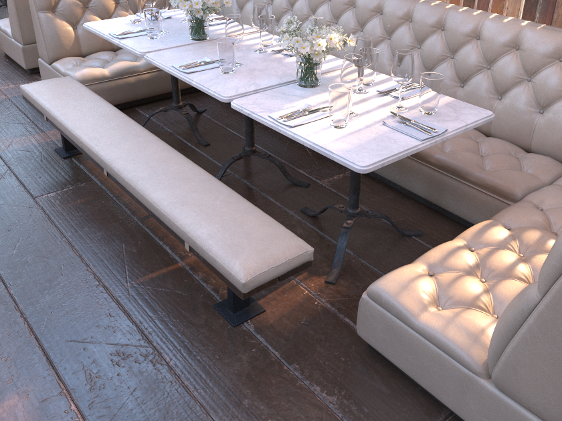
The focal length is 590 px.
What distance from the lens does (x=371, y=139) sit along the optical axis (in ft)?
7.10

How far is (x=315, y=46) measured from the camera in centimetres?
241

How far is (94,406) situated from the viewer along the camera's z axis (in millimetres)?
1988

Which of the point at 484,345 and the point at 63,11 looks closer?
the point at 484,345

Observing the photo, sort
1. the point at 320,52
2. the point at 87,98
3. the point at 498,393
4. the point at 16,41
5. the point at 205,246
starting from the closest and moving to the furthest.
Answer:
1. the point at 498,393
2. the point at 205,246
3. the point at 320,52
4. the point at 87,98
5. the point at 16,41

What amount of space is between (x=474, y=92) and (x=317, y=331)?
164 cm

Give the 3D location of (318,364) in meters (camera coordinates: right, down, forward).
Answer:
(0.13, 0.54, 2.14)

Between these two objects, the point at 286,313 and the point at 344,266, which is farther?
the point at 344,266

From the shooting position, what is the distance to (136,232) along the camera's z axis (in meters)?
2.85

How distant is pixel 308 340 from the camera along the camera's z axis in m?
2.24

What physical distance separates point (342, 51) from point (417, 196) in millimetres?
1265

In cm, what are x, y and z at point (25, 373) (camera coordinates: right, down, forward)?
(-88, 56, 211)

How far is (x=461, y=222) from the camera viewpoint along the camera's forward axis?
289cm

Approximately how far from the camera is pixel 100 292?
2.47m

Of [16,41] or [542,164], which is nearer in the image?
[542,164]

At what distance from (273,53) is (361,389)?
1.79 metres

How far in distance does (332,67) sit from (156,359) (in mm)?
1585

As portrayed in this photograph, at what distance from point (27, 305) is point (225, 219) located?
89 centimetres

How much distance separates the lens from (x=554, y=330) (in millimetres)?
1488

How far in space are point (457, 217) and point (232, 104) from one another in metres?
1.25

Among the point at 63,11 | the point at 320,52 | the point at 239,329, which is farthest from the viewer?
the point at 63,11

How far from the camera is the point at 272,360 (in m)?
2.16

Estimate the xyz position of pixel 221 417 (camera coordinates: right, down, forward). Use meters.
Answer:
(-0.19, 0.66, 1.95)
